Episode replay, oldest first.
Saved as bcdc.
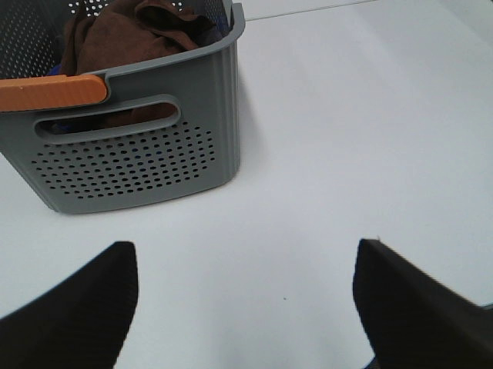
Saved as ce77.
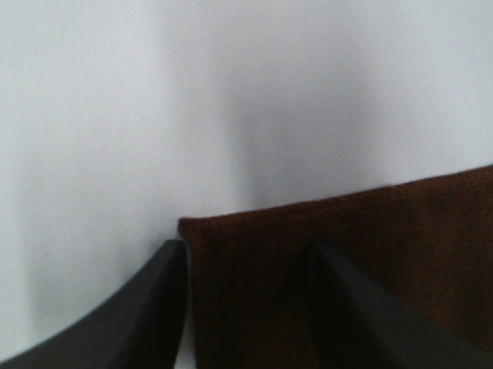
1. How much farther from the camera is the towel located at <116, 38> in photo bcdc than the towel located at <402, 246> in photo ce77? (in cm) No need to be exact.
30 cm.
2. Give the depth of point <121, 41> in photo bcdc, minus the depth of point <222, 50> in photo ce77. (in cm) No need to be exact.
29 cm.
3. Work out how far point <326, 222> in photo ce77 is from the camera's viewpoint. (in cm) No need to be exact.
13 cm.
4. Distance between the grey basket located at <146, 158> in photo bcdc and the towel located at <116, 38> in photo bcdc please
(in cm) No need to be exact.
16 cm.
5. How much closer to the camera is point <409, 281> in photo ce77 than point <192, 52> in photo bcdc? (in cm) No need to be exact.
17 cm.
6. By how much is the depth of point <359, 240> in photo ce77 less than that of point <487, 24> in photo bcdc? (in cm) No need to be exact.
54 cm.
